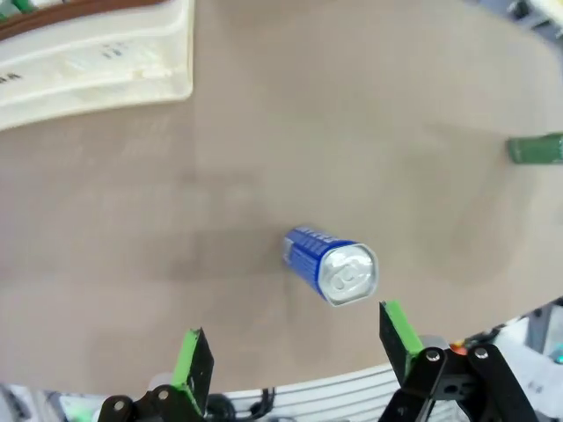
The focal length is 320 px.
Estimate depth: the surface at (x=385, y=75). No need to be exact.
39 cm
Compute the depth of the blue can near (x=329, y=265) in camera coordinates. No need to be exact.
23 cm
Depth reading at the surface at (x=151, y=111)? No need to be exact.
31 cm
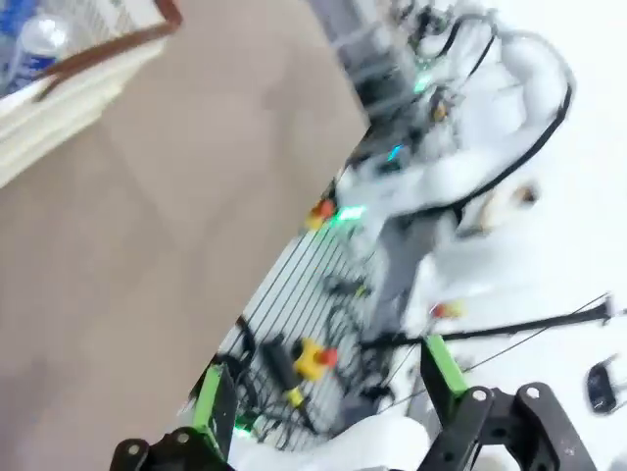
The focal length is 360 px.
Estimate depth: the Shopping basket near (x=70, y=74). No need to be exact.
19 cm
Compute the depth of the surface at (x=551, y=33) in camera coordinates. No need to be exact.
267 cm
Depth reading at the surface at (x=456, y=421)? No need to be exact.
9 cm
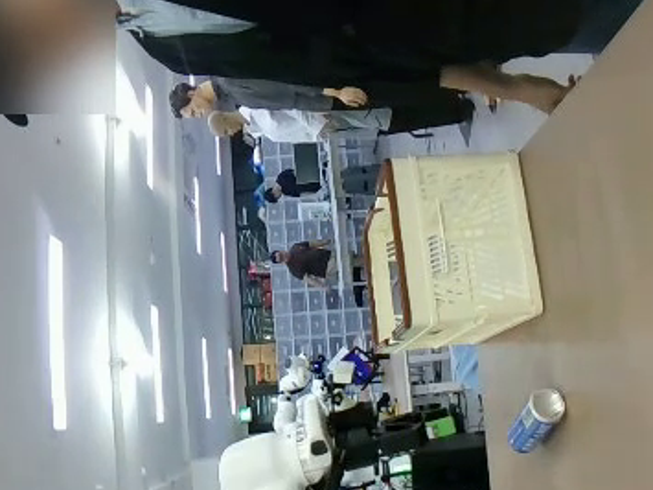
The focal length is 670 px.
Estimate depth: the can near (x=536, y=422). No need to be exact.
84 cm
Compute the depth of the basket near (x=458, y=255) in camera coordinates. No need to be exact.
91 cm
Depth reading at the surface at (x=267, y=244)? No need to be exact.
648 cm
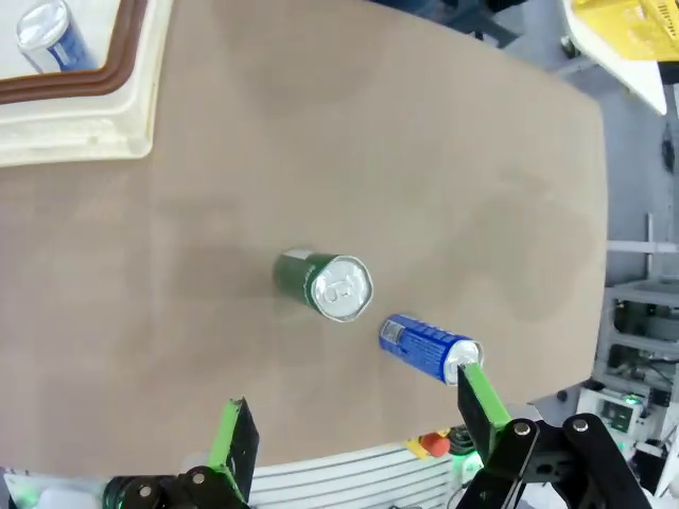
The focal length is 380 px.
Estimate depth: the surface at (x=261, y=42). No need to be exact.
38 cm
Compute the depth of the surface at (x=348, y=82) in camera coordinates. No need to be exact.
43 cm
Depth reading at the surface at (x=499, y=420)? No need to be exact.
10 cm
